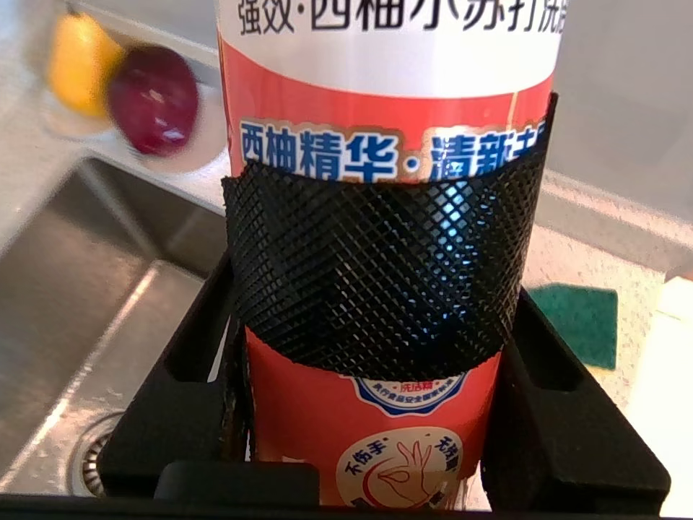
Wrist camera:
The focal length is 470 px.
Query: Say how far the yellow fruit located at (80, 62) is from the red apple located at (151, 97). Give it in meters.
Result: 0.077 meters.
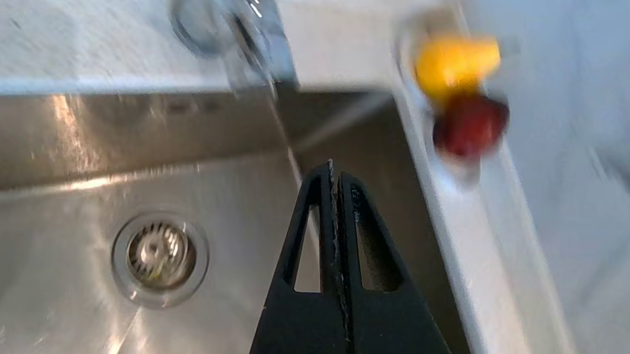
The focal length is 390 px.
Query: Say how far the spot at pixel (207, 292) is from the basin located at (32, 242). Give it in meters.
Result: 0.203 meters.
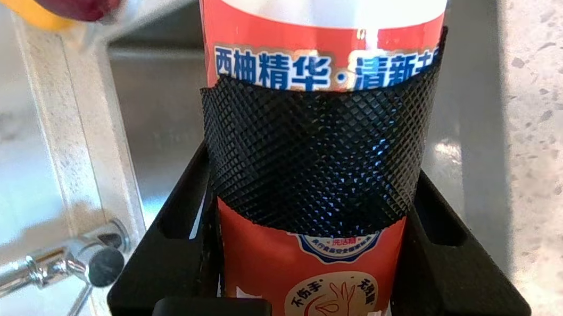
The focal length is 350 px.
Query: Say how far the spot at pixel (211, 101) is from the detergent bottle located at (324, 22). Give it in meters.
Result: 0.033 meters.
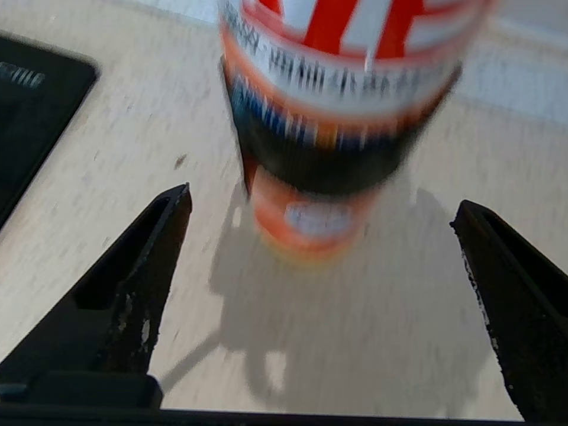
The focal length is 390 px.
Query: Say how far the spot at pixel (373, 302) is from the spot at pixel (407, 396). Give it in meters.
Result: 0.042 meters.
